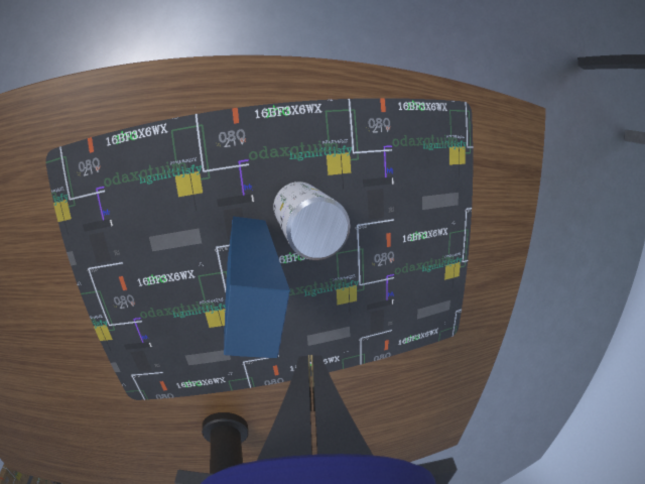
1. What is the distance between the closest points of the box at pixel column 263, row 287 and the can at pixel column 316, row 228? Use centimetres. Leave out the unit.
1.5
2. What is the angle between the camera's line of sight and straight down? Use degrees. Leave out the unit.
24
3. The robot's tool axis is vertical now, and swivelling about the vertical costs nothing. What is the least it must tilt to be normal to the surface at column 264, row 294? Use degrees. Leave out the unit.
1
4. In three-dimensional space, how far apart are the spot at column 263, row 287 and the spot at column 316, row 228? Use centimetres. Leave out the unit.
10.7
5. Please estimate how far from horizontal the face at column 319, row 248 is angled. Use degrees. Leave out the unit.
0
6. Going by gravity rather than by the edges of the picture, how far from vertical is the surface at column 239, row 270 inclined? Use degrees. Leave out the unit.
0
